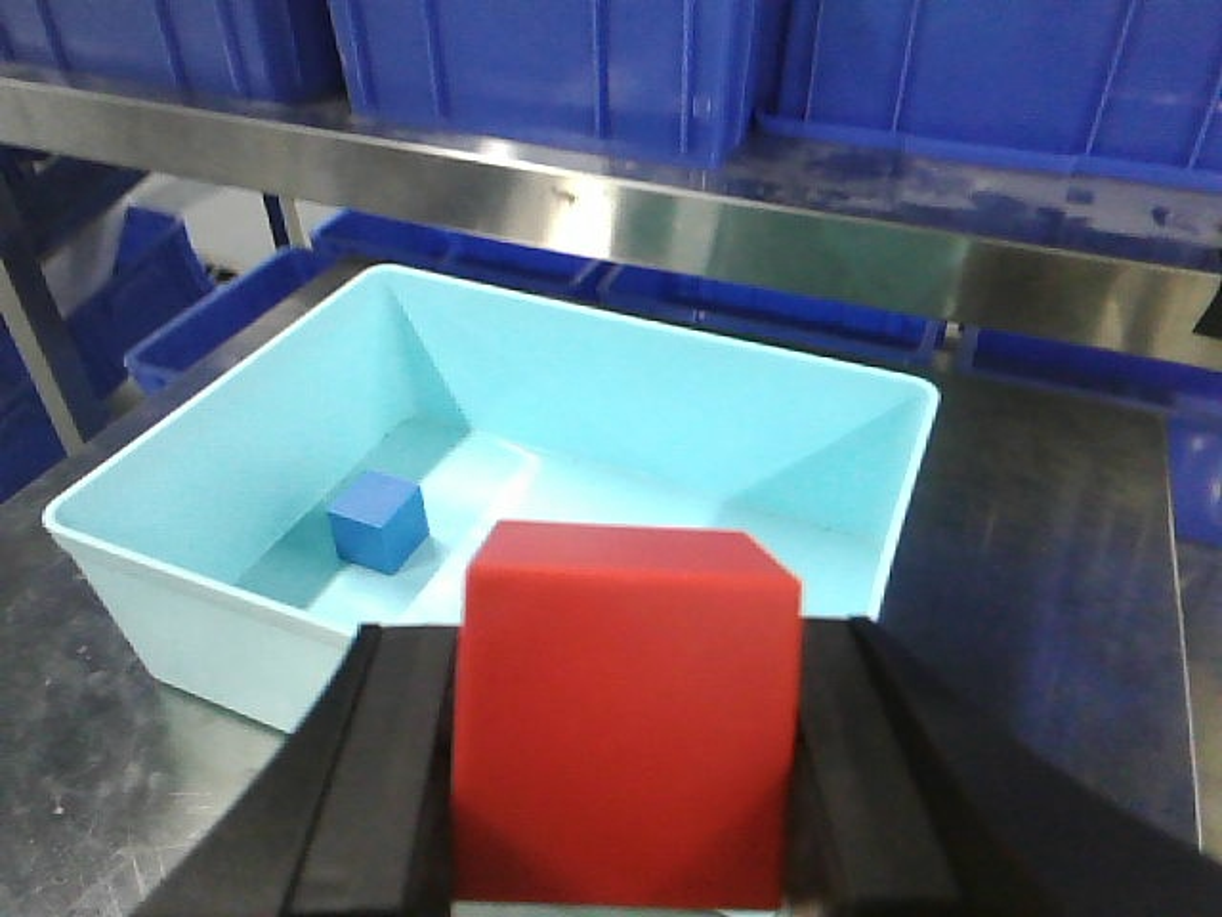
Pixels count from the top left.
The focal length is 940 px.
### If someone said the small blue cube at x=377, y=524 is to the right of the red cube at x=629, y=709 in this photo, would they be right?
no

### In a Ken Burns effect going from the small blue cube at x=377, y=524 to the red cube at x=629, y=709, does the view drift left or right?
right

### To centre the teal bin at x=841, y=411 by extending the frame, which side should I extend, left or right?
right

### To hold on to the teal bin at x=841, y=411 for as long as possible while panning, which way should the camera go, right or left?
right

